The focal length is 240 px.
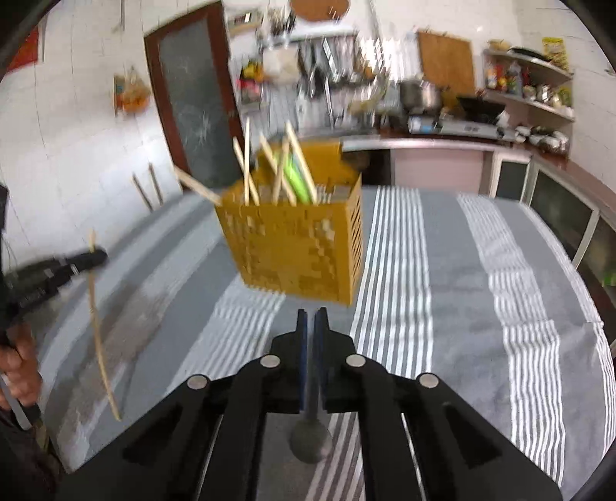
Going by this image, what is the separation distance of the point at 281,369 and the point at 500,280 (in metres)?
0.316

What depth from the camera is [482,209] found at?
37.6cm

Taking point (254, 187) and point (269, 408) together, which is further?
point (254, 187)

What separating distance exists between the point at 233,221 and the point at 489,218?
0.438 metres

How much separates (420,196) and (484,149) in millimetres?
838

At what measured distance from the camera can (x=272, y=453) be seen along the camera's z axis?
148 mm

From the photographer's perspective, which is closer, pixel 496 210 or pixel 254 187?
pixel 254 187

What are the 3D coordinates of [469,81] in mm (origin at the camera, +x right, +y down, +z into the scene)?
(1088, -1162, 999)

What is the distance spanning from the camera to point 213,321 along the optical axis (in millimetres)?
277

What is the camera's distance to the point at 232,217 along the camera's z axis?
24.7cm

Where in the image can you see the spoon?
(311,439)

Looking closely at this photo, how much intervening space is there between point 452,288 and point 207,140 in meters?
1.718

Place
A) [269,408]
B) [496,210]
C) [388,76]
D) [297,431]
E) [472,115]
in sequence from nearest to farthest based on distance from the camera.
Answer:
[269,408] < [297,431] < [496,210] < [472,115] < [388,76]

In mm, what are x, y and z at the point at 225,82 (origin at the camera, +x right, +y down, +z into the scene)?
(-536, -1110, 1175)

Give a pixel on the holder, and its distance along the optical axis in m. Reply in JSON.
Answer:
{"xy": [296, 246], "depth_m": 0.241}

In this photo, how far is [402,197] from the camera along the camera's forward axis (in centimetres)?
44.7

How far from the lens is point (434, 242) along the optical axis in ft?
1.077

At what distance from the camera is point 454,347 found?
0.643ft

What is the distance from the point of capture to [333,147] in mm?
240
